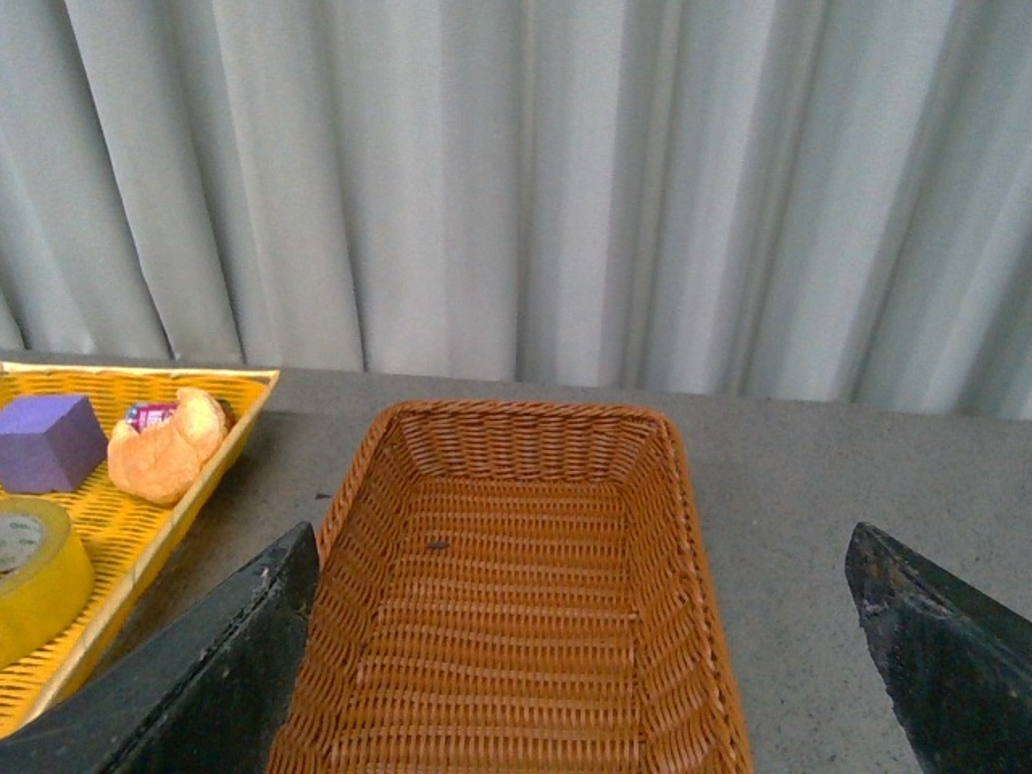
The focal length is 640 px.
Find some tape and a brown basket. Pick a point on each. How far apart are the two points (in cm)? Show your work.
Tape: at (44, 563), depth ≈ 39.7 cm
Brown basket: at (513, 616), depth ≈ 41.5 cm
Gap in the image plane ≈ 29.5 cm
Depth gap = 41.5 − 39.7 = 1.8 cm
Distance = √(gap in the image plane² + depth gap²) = √(29.5² + 1.8²) = 29.6 cm
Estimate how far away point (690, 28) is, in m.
0.551
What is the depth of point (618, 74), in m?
0.547
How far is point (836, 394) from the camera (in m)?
0.690
